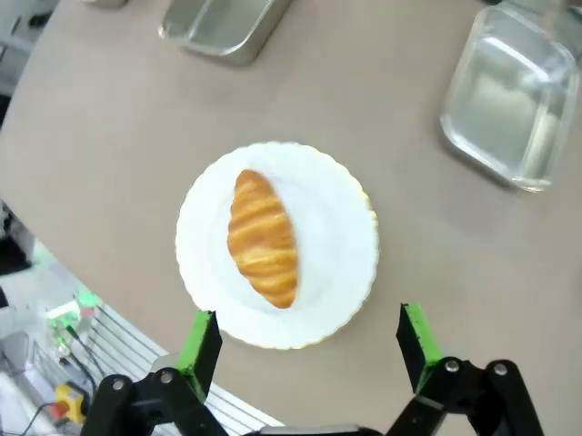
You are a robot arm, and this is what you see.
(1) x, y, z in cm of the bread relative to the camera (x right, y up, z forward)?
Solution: (-2.8, -1.1, 30.7)
